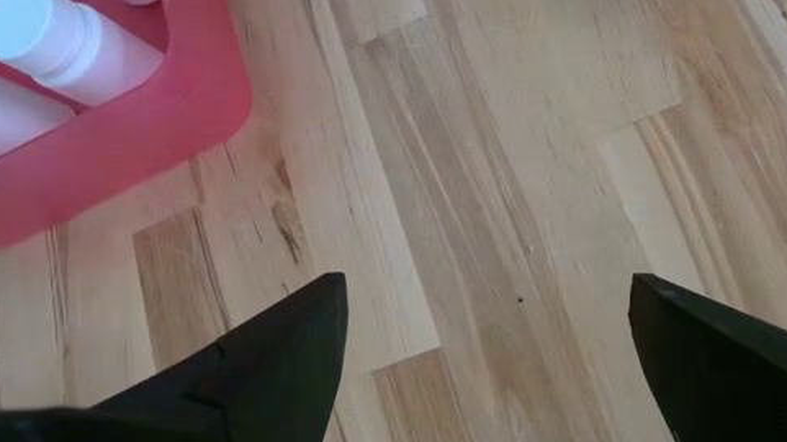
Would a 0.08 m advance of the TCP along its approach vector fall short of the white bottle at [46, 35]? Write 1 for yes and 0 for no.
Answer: 1
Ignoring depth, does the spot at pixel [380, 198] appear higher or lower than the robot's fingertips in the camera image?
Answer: The spot at pixel [380, 198] is higher in the camera image.
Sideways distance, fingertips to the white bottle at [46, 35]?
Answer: To line the gripper up with the white bottle at [46, 35], it needs to move 0.171 m left.
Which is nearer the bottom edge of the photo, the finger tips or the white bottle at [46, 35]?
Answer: The finger tips are closer to the bottom edge than the white bottle at [46, 35].
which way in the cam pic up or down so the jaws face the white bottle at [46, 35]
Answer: In the wrist camera frame, the gripper points at the white bottle at [46, 35] by going up.
